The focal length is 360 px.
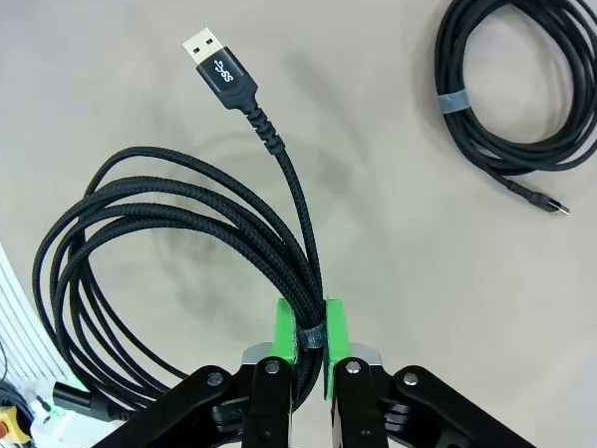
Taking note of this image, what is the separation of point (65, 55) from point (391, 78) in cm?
21.2

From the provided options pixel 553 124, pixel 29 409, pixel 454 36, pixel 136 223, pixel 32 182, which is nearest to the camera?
pixel 136 223

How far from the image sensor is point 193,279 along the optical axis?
239 millimetres

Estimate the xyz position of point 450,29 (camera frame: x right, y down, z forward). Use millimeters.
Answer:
(83, -108, 166)

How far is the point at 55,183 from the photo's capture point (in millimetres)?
219

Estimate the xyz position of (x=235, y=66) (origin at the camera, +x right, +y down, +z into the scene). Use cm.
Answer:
(-2.2, -5.5, 11.7)

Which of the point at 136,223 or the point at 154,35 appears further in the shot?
the point at 154,35

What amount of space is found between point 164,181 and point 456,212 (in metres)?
0.17

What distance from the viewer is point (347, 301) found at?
23.9 centimetres

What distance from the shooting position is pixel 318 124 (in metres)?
0.20

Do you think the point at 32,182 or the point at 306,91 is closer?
the point at 306,91

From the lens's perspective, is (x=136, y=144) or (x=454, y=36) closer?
(x=454, y=36)

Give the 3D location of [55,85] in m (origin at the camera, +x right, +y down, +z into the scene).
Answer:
(-0.167, -0.097, 0.195)

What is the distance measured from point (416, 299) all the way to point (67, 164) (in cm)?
26.2

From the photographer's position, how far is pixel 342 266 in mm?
231

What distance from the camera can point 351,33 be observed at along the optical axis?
0.602ft

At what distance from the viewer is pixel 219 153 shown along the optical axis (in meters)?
0.21

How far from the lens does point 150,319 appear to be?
25.3 cm

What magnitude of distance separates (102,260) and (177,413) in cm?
19.3

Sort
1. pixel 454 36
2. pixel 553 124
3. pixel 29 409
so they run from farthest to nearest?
pixel 29 409
pixel 553 124
pixel 454 36

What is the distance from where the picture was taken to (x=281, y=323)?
0.415ft

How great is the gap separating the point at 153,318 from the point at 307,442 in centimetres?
18.3

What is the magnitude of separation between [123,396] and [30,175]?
0.600 feet
